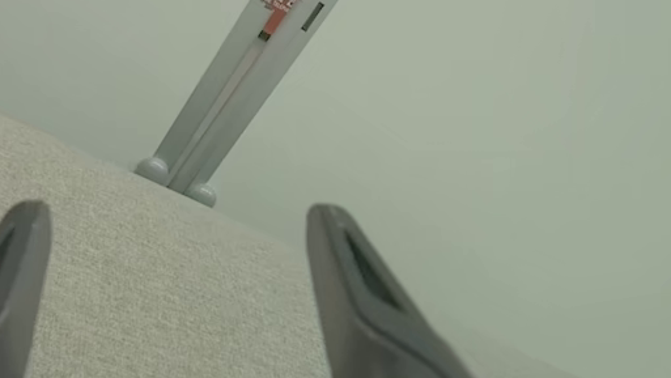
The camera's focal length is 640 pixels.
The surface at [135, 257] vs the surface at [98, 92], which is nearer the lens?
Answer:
the surface at [135, 257]
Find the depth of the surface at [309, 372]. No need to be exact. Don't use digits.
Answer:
three hundred seventy-six millimetres
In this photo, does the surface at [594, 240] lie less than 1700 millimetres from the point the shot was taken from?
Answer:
yes
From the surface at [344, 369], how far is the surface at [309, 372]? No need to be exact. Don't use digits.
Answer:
two hundred ninety-eight millimetres
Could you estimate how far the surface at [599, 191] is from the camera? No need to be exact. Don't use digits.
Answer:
nine hundred sixty-one millimetres
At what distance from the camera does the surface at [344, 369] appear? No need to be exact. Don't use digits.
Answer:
eighty-nine millimetres
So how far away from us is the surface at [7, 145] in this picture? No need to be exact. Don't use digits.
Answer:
three hundred sixty-six millimetres
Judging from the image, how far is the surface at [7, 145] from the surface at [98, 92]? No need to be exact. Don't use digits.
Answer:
three hundred forty-nine millimetres
